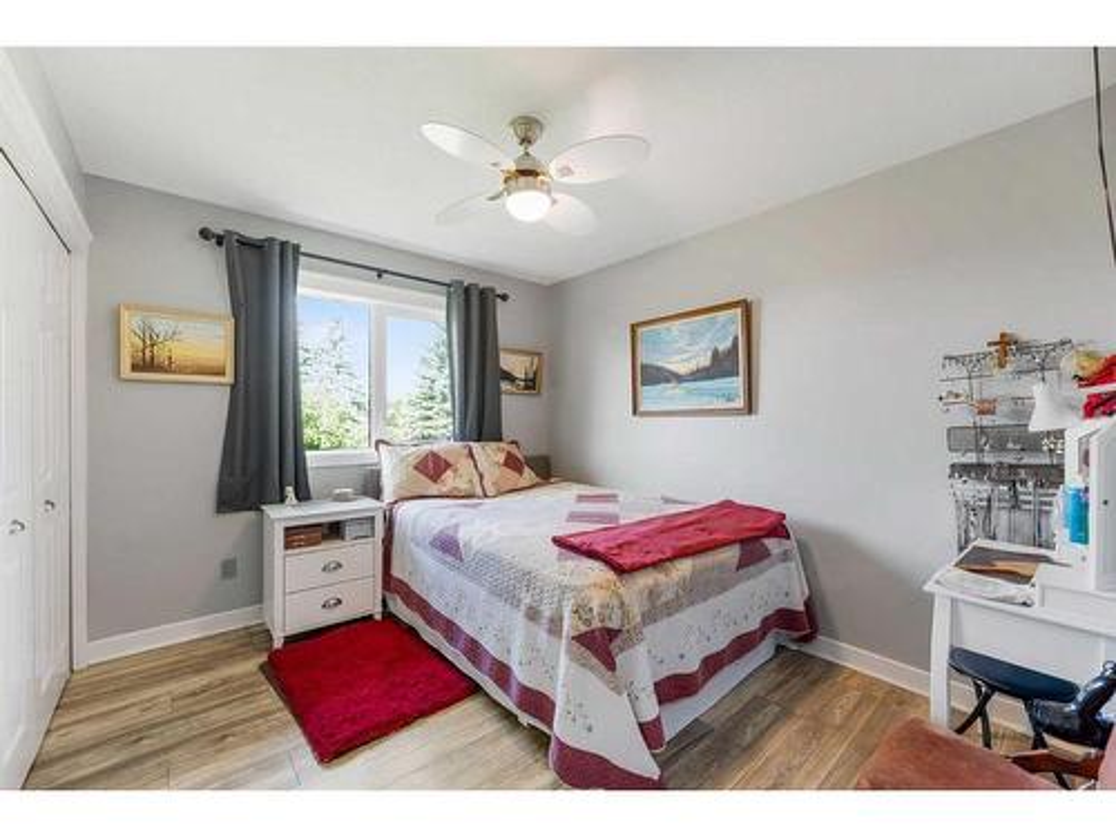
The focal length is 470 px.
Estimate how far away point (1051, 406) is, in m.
1.472
